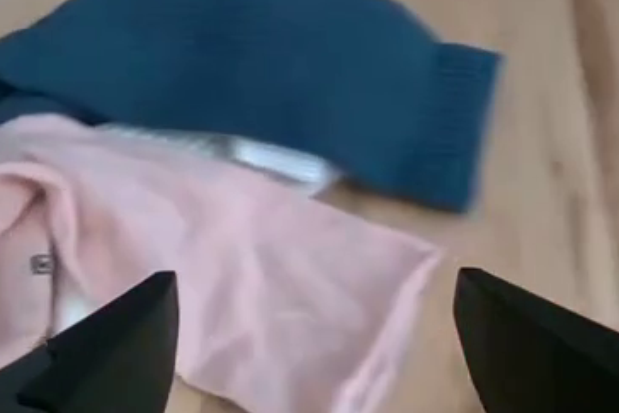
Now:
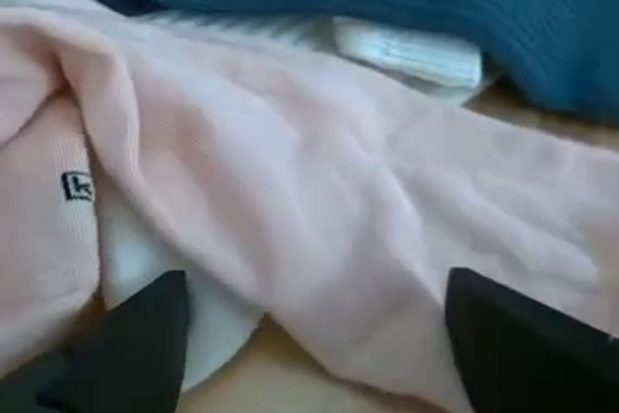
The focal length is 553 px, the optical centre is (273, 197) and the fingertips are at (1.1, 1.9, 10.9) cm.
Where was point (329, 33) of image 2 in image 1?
[224, 142]
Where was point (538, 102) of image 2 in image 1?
[375, 191]
